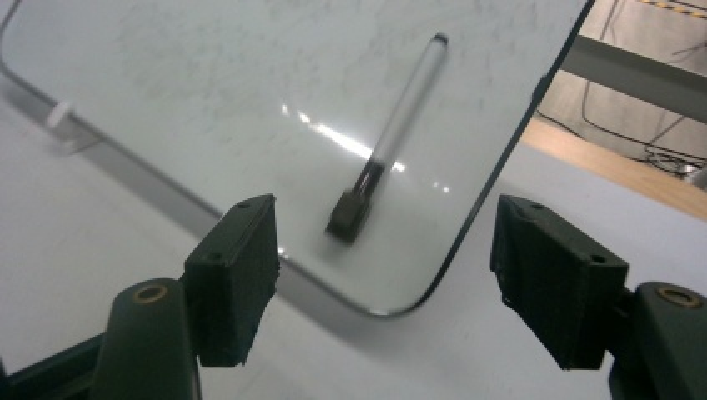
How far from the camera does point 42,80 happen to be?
0.28 m

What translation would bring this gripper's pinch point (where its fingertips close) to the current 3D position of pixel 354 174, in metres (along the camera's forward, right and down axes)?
(0.087, -0.008, -0.020)

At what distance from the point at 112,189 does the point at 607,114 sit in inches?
70.18

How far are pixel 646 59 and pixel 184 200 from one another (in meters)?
1.77

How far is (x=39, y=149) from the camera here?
277mm

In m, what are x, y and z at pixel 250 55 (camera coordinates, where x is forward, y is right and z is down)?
(0.229, -0.065, -0.091)

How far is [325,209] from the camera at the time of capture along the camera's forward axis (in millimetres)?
200

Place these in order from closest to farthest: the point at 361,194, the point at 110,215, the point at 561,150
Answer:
1. the point at 361,194
2. the point at 110,215
3. the point at 561,150

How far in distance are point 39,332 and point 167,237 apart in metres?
0.08

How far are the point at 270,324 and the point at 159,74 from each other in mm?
184

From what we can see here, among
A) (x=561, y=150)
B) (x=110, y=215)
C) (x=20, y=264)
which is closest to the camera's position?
(x=20, y=264)

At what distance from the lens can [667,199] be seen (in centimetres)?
36.5

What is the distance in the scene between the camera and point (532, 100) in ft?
0.59

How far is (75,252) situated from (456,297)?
0.784 feet

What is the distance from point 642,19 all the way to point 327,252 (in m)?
2.28

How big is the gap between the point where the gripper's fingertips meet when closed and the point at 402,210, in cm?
7.9

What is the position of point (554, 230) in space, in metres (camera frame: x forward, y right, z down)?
(0.079, 0.044, 0.007)

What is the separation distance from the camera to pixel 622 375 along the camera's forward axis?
6.5 centimetres

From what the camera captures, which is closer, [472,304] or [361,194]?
[361,194]

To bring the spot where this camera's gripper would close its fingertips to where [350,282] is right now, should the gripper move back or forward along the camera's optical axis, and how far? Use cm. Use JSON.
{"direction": "forward", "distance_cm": 7.8}

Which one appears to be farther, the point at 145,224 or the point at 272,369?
the point at 145,224

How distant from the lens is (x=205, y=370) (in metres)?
0.18

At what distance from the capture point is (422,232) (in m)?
0.18

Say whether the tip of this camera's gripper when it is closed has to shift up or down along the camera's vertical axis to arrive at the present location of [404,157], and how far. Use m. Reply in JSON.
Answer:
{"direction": "up", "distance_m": 0.029}

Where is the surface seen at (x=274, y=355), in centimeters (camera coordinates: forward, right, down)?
(19.4, -4.2, 8.4)

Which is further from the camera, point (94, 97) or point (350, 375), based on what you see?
point (94, 97)

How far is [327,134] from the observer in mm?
207
